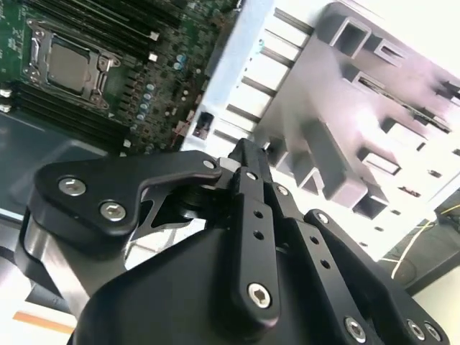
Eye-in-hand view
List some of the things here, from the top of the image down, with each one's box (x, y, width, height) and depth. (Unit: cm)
- green computer motherboard: [0, 0, 240, 155]; 32.9 cm
- black memory slot: [24, 0, 126, 60]; 30.5 cm
- gray metal fixture plate: [254, 3, 206, 200]; 33.7 cm
- black memory slot: [17, 83, 109, 52]; 34.2 cm

